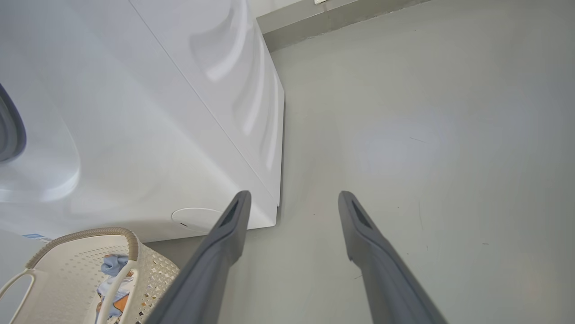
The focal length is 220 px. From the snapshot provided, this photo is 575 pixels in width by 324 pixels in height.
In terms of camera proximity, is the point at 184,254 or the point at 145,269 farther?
the point at 184,254

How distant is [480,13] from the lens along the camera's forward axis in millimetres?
562

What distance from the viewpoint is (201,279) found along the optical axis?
60 millimetres

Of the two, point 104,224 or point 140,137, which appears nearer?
point 140,137

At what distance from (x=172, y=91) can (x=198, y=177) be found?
0.107 m

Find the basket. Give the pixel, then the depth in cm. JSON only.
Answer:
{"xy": [90, 233], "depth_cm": 37.6}

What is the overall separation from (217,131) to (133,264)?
224 mm

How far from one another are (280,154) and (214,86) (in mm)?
234

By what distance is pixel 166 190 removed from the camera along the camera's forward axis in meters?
0.292

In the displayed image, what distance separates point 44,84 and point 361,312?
40.6 cm

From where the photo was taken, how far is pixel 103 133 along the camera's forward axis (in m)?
0.209

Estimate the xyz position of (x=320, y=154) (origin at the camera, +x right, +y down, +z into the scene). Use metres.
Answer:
(0.071, -0.014, 0.471)

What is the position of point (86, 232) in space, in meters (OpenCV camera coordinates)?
(-0.361, 0.129, 0.378)

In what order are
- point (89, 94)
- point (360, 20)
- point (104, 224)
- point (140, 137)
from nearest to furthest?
point (89, 94), point (140, 137), point (104, 224), point (360, 20)

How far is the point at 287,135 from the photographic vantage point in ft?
1.788

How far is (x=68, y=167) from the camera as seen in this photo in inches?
10.89

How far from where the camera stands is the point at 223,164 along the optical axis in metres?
0.261

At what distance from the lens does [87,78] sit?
163 millimetres
